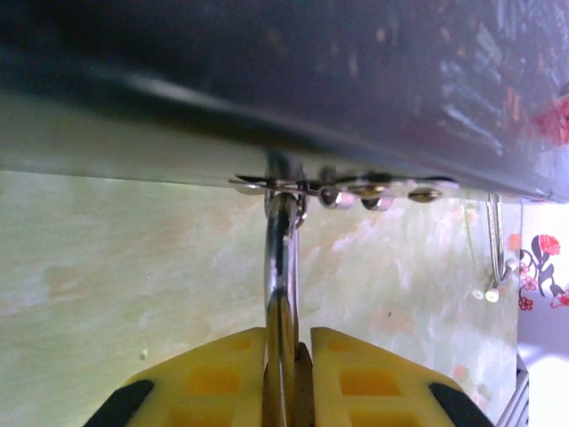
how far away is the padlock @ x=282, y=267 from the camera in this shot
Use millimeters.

65

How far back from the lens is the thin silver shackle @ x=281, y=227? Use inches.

2.6

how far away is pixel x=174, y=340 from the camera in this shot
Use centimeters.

10.9

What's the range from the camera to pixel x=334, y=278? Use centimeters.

16.7

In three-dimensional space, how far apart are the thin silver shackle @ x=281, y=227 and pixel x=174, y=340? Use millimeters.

67

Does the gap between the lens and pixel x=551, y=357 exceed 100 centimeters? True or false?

false

